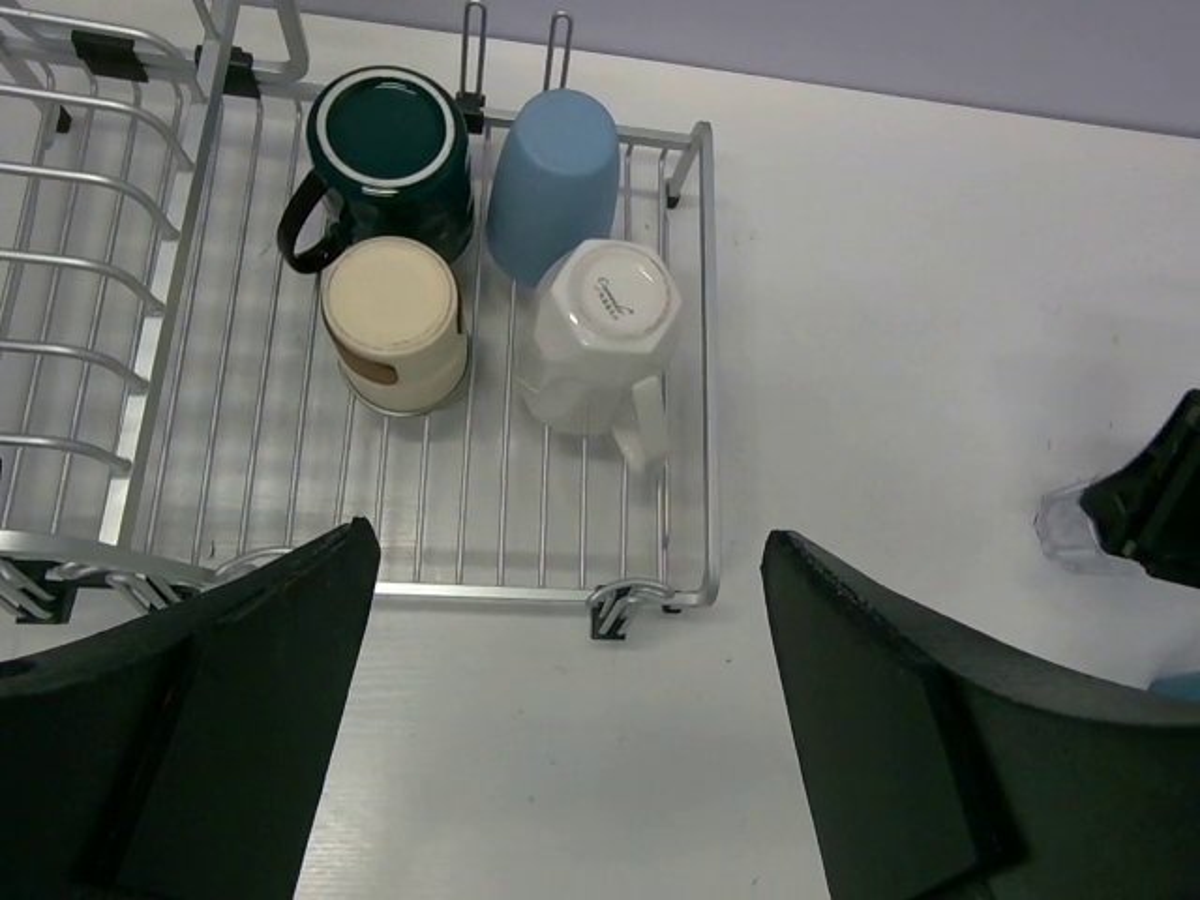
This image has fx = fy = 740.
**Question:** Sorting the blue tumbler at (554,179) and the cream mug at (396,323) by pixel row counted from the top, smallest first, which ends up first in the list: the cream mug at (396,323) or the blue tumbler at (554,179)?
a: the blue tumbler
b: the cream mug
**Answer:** a: the blue tumbler

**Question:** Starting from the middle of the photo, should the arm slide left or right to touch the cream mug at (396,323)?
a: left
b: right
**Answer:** a: left

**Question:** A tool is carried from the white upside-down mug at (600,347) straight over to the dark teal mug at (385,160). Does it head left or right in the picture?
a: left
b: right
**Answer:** a: left

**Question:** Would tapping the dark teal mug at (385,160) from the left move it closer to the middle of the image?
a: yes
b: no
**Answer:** a: yes

